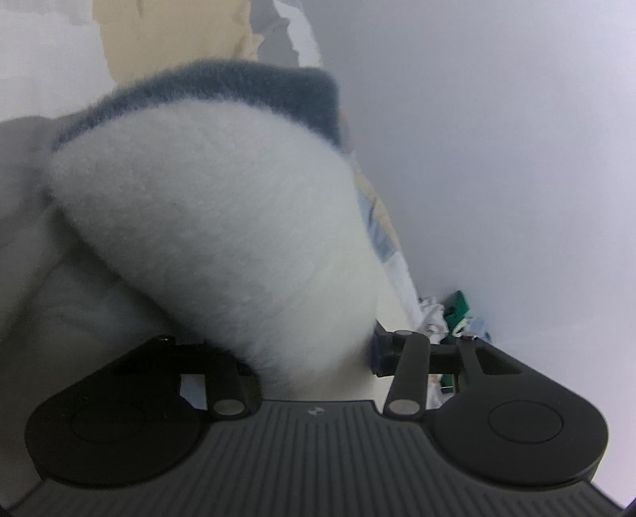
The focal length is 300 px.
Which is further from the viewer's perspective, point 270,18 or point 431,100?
point 431,100

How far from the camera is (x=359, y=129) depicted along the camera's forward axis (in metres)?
1.125

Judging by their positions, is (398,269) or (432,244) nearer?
(398,269)

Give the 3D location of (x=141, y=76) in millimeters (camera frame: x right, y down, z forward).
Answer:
(-121, -121, 152)

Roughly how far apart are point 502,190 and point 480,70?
500 mm

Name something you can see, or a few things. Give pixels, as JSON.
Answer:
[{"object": "thick white fleece garment", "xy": [223, 223]}]

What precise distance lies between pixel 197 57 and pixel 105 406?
0.878 ft

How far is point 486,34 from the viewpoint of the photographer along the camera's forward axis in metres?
0.771

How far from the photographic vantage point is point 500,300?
129.6cm

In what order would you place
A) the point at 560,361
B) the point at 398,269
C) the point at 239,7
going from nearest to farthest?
the point at 239,7, the point at 398,269, the point at 560,361

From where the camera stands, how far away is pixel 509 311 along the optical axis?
1306mm

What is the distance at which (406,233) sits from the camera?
129.3cm

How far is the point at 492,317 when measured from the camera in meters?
1.355

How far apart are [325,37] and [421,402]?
1.274 m

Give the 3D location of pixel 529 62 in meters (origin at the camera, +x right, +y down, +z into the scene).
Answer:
(0.827, -0.746, 0.759)

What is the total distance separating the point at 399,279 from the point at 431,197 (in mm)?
670

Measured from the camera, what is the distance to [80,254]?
0.091 meters

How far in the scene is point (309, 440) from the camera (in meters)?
0.051
